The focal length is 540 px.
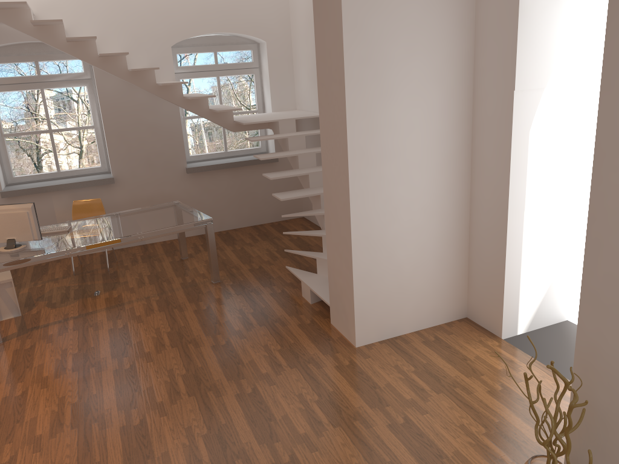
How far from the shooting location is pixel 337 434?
3.42m

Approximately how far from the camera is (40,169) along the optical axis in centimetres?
866

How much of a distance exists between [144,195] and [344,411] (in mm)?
4783

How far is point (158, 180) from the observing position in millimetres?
7356

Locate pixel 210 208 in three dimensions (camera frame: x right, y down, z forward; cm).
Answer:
(-143, -34, 774)

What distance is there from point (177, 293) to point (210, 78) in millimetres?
4864

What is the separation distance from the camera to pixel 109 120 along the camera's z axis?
22.7ft

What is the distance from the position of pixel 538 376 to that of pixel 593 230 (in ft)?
7.13

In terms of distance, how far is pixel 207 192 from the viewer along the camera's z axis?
25.1 feet

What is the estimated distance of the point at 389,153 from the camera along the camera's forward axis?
13.4 ft

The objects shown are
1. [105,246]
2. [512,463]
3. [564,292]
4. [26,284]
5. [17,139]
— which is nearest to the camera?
[512,463]

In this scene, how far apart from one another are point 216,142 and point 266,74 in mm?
2337

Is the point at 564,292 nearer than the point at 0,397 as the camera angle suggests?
No

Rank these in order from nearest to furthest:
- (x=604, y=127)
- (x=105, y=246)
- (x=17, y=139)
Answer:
(x=604, y=127)
(x=105, y=246)
(x=17, y=139)

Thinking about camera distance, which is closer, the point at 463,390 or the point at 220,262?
the point at 463,390

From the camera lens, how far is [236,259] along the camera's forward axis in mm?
6676

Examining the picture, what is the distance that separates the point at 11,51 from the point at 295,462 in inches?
242

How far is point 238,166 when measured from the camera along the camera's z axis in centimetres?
765

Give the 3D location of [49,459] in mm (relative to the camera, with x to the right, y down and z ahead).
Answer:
(-1635, 1430, 3368)

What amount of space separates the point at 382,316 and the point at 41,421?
105 inches

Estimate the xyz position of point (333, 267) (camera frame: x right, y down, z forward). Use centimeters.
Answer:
(21, 30, 459)

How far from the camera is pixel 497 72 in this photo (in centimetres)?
396

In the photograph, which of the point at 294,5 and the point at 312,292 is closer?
the point at 312,292
